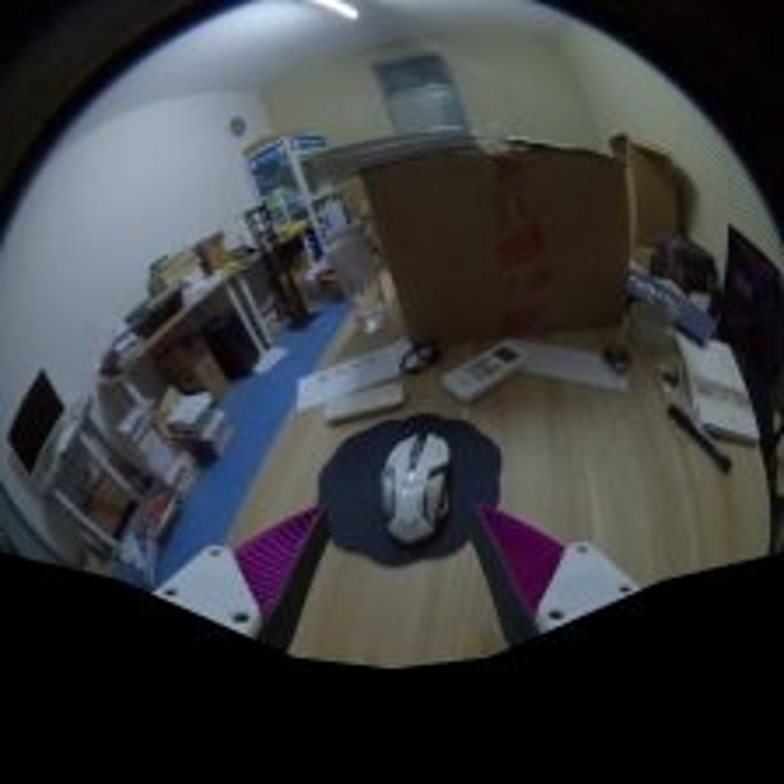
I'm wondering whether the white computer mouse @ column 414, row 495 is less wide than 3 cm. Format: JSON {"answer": false}
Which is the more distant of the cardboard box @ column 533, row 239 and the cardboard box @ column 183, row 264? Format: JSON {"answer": "cardboard box @ column 183, row 264"}
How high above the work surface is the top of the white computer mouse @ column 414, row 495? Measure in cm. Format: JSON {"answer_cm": 4.4}
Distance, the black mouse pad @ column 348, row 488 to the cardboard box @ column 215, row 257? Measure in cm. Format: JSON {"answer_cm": 239.7}
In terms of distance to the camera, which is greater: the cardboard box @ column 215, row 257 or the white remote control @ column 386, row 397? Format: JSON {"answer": "cardboard box"}
